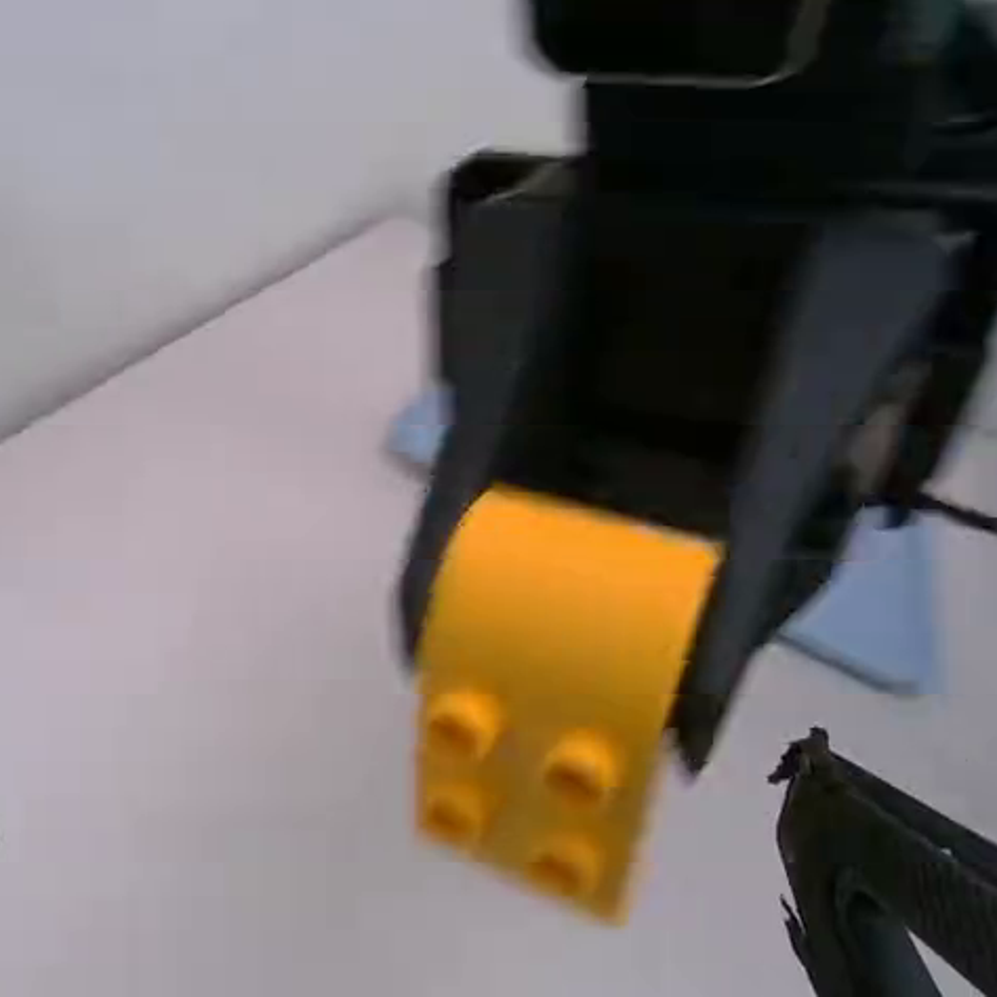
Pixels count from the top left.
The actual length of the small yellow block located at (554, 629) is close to 2 in.
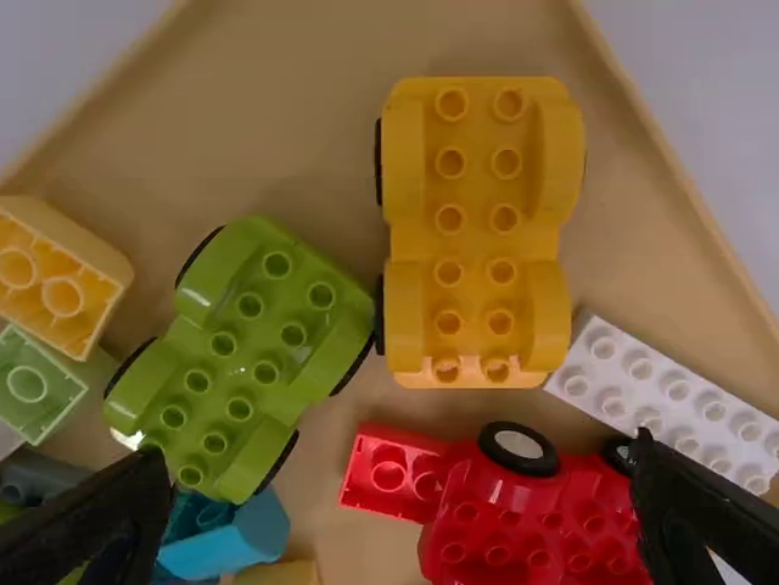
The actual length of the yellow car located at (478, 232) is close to 4 in.
